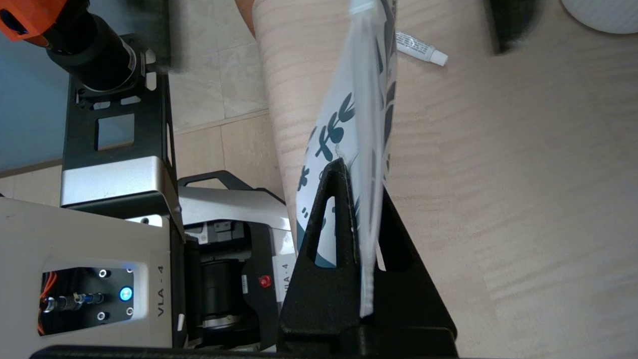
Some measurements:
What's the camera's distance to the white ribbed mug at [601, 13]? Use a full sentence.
The camera is separated from the white ribbed mug at [601, 13] by 26.4 cm.
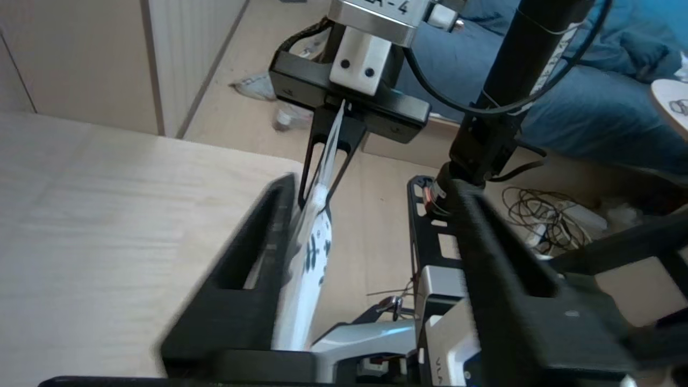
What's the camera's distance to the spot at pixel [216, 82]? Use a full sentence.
The camera is separated from the spot at pixel [216, 82] by 189.8 cm.
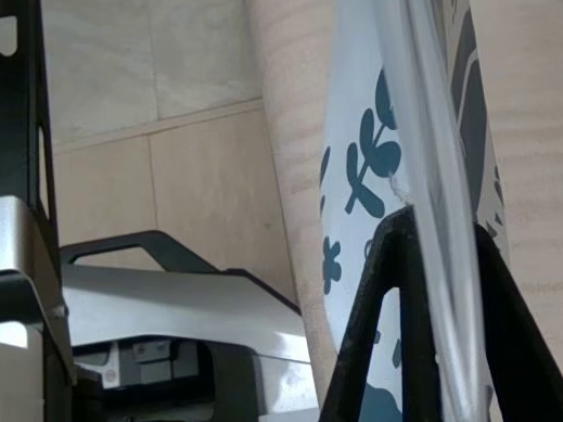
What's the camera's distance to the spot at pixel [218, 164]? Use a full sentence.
The camera is separated from the spot at pixel [218, 164] by 128.9 cm.
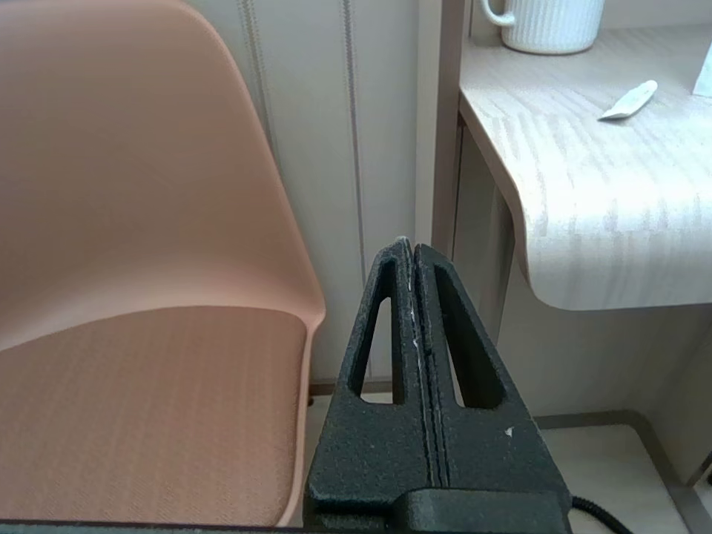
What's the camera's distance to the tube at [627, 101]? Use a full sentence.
The camera is separated from the tube at [627, 101] by 33.5 cm.
